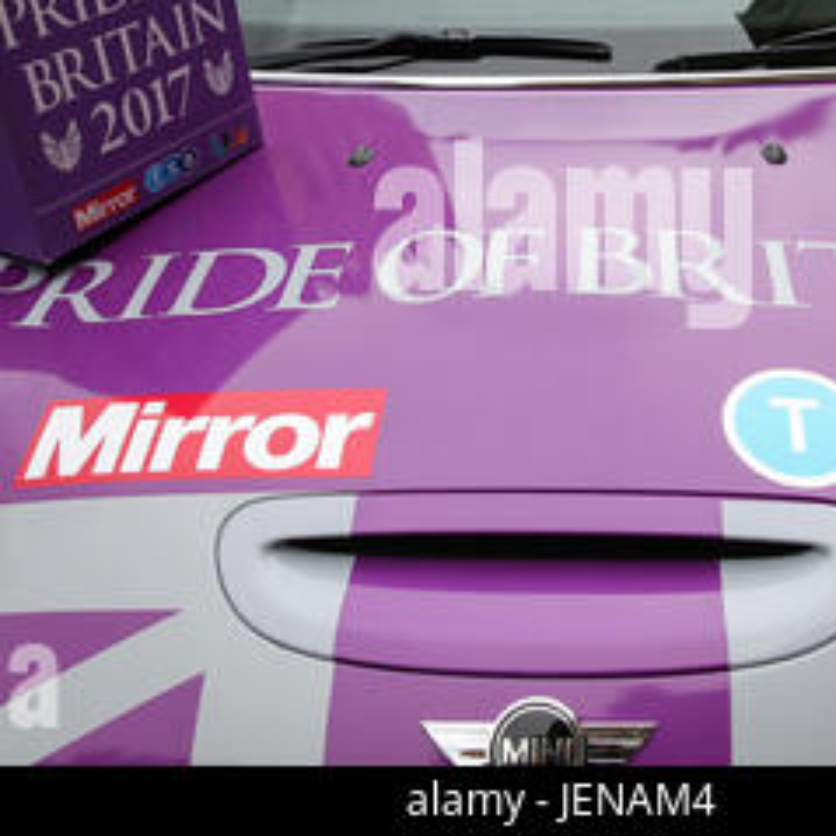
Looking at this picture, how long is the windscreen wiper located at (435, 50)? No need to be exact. 0.5 metres
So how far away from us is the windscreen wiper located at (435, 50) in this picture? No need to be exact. 2.6 metres
